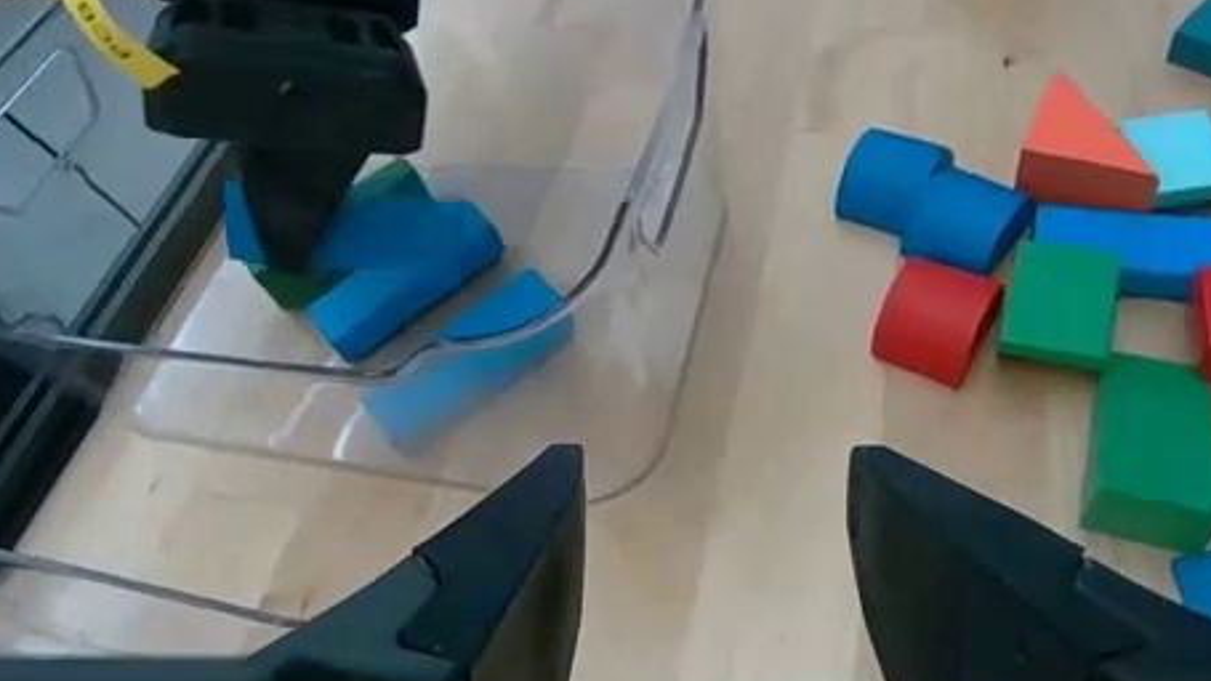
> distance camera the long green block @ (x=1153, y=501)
I'd estimate 0.213 metres.
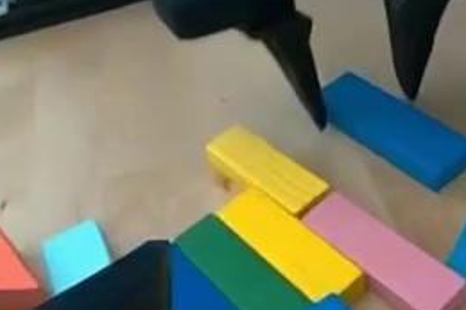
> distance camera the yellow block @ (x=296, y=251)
I'd estimate 0.252 metres.
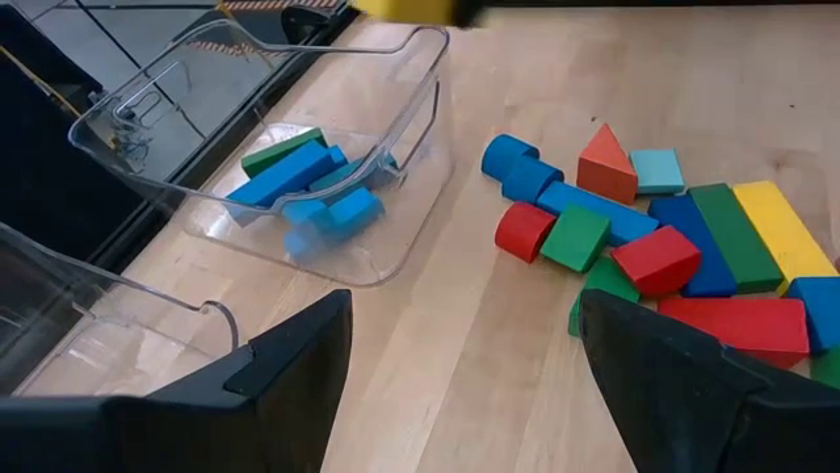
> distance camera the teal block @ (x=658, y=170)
I'd estimate 0.284 metres.
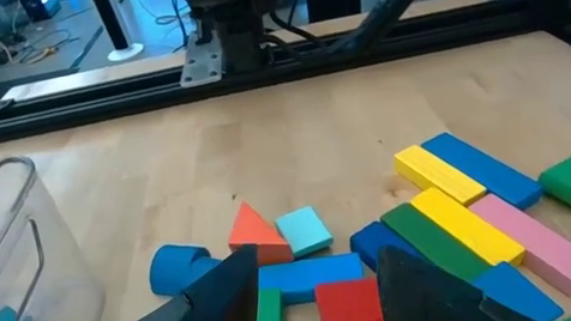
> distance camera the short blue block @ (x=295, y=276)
I'd estimate 0.239 metres.
